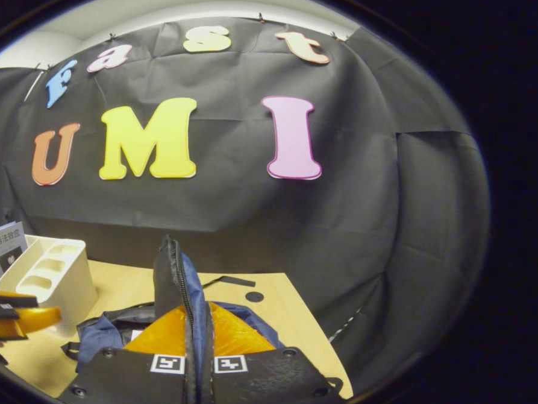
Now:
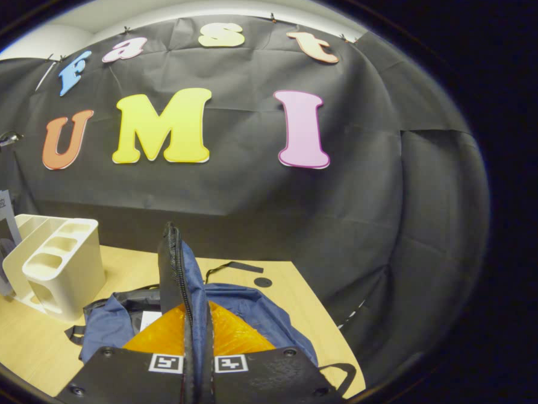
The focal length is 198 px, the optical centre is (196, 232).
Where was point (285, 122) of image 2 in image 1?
[274, 131]
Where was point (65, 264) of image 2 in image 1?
[56, 285]
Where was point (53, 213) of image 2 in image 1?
[44, 231]
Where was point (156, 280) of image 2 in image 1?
[149, 295]
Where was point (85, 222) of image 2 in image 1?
[73, 243]
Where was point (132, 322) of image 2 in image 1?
[122, 339]
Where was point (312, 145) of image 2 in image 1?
[303, 154]
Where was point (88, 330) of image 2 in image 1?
[83, 346]
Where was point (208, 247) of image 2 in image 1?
[199, 262]
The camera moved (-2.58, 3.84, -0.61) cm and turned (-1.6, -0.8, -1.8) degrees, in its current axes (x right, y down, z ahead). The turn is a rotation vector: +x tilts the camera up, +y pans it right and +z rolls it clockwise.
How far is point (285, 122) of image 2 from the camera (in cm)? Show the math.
Same point in image 1: (274, 131)
Lens distortion: too large to triangulate
Depth by eye ~ 46.5 cm
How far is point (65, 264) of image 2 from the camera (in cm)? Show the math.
Same point in image 1: (56, 285)
Lens distortion: too large to triangulate
Depth by eye ~ 29.5 cm
